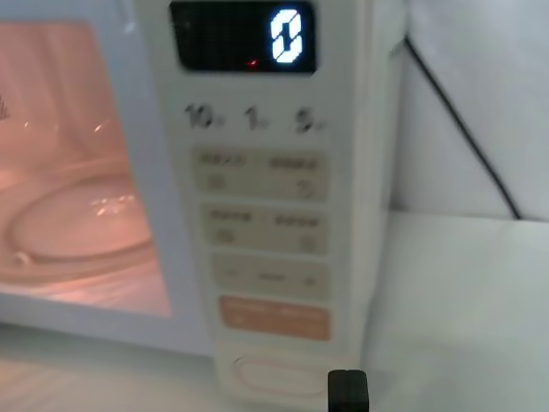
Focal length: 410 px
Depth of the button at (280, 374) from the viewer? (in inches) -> 9.1 inches
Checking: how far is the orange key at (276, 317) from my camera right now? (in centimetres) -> 20.8 centimetres
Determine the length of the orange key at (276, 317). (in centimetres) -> 5.9 centimetres
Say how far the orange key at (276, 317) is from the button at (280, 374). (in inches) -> 1.7 inches
